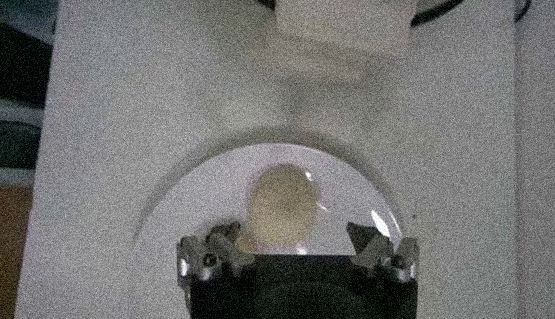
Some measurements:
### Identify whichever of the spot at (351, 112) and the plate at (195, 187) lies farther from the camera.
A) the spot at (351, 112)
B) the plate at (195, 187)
A) the spot at (351, 112)

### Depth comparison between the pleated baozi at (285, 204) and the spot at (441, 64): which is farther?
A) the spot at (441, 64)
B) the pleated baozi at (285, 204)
A) the spot at (441, 64)

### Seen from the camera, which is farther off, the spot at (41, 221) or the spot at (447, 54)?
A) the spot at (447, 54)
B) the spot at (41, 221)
A) the spot at (447, 54)

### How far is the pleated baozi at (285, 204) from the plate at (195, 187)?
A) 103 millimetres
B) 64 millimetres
A) 103 millimetres

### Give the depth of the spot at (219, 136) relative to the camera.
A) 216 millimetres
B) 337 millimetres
B) 337 millimetres

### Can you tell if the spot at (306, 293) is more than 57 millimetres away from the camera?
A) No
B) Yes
B) Yes

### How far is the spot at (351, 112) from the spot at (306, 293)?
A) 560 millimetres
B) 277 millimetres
B) 277 millimetres

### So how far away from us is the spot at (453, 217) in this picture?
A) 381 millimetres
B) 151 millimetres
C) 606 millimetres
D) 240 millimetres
A) 381 millimetres

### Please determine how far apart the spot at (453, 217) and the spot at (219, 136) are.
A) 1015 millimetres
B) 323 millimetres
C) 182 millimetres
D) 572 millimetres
B) 323 millimetres

